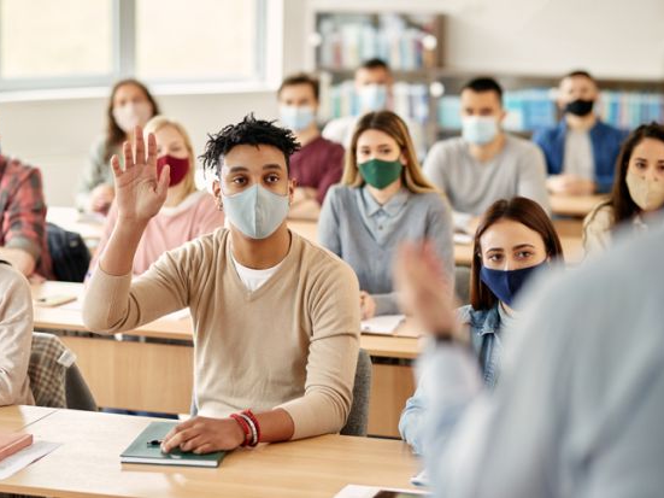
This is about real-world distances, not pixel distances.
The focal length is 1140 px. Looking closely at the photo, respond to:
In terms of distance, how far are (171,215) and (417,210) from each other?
94 cm

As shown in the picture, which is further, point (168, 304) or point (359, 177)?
point (359, 177)

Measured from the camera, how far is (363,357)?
2.92 m

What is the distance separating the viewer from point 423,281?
1275 mm

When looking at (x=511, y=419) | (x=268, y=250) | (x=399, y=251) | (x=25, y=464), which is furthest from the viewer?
(x=268, y=250)

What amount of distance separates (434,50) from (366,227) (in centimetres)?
467

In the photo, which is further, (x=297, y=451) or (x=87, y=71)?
(x=87, y=71)

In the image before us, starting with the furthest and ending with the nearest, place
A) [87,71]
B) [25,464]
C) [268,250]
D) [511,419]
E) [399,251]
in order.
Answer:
[87,71]
[268,250]
[25,464]
[399,251]
[511,419]

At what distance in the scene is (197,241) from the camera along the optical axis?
2958mm

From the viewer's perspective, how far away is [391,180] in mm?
4341

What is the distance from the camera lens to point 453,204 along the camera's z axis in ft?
19.1

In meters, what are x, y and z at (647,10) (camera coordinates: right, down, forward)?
(2.33, -1.76, 8.41)

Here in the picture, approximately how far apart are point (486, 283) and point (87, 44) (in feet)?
19.6

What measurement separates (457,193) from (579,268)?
4742 mm

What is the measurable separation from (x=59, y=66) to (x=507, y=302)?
5870 mm

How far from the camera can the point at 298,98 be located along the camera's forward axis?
6.51 meters

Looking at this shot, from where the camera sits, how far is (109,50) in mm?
8291

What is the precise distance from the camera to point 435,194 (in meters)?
4.31

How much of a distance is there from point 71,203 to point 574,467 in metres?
7.03

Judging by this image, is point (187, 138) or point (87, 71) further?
point (87, 71)

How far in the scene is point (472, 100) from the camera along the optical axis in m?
6.02

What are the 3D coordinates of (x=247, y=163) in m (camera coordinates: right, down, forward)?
(-0.21, -0.22, 2.87)

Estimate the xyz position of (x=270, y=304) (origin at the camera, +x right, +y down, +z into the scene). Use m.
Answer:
(-0.15, 0.14, 2.85)
